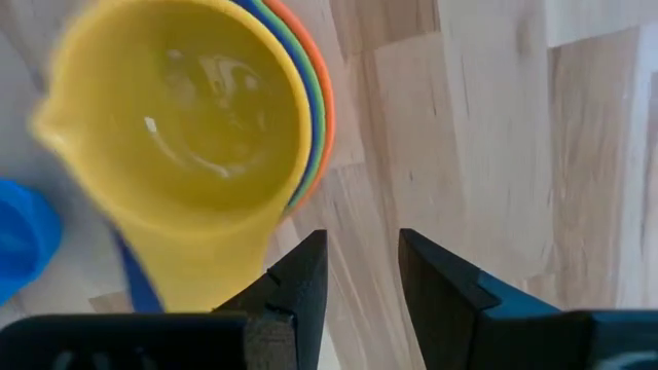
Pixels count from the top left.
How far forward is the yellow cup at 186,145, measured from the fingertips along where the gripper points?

37 mm.

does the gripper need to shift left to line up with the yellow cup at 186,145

Yep.

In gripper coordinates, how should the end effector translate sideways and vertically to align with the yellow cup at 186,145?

Left 71 mm; up 23 mm.

